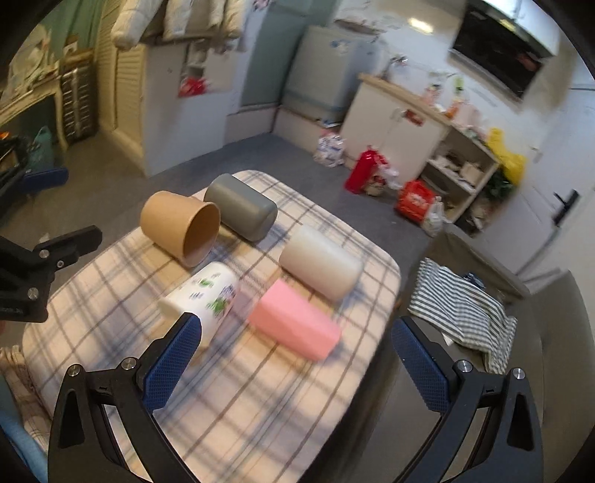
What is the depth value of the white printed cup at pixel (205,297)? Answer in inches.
8.5
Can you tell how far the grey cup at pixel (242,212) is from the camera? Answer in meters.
0.315
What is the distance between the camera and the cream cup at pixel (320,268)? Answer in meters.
0.291
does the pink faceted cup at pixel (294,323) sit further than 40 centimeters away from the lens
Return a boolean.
False
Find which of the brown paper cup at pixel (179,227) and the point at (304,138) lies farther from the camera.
point at (304,138)
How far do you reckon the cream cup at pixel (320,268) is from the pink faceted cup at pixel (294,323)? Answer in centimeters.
8.6
